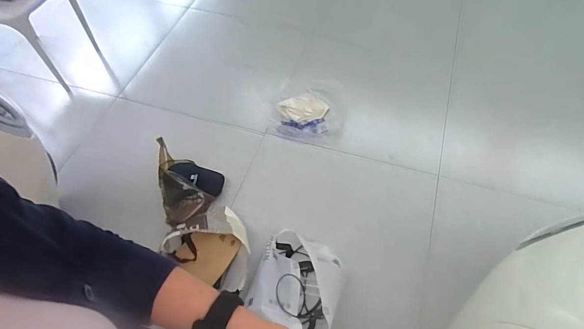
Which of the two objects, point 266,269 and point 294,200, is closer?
point 266,269

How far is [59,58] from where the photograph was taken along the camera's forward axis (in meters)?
2.017

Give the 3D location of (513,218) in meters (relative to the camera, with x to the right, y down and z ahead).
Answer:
(0.829, 0.203, 1.427)

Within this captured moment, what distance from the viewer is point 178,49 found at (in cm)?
210.7

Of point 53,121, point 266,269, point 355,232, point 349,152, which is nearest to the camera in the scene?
point 266,269

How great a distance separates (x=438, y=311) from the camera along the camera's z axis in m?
1.305

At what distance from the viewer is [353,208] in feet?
5.257

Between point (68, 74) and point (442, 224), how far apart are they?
1990mm

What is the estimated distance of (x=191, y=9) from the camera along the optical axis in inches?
87.85

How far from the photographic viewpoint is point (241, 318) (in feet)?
1.246

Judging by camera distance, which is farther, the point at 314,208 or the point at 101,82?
the point at 101,82

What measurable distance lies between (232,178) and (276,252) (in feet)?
1.623

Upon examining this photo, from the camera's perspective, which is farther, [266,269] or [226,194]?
[226,194]

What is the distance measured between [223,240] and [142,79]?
1.048m

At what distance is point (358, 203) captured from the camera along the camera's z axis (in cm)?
161.8

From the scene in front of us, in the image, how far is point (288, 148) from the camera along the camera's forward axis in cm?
178.8

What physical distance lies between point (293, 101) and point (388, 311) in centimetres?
103.6

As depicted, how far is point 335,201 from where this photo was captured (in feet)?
5.388

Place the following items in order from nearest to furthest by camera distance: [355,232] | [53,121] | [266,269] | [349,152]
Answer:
[266,269]
[355,232]
[349,152]
[53,121]

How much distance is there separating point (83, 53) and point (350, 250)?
66.75 inches

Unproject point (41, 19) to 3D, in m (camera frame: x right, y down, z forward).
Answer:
(-1.293, -0.749, 1.969)

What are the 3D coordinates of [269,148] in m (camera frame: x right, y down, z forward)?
(-0.105, -0.077, 1.798)

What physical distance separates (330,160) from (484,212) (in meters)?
0.663
